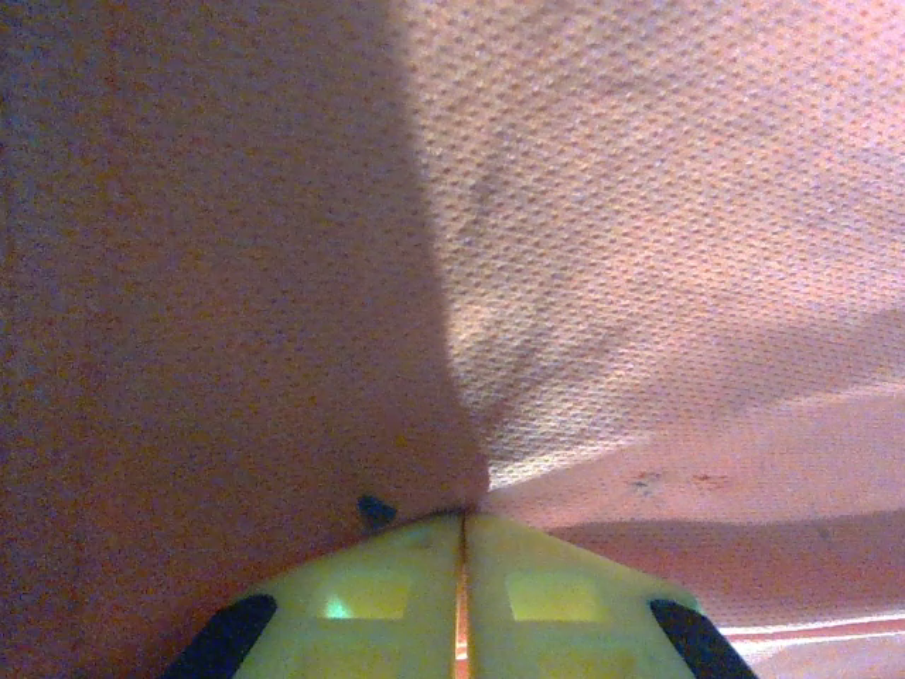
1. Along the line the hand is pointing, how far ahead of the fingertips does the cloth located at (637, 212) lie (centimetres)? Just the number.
0.9
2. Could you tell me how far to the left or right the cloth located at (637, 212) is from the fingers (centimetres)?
2.4 right
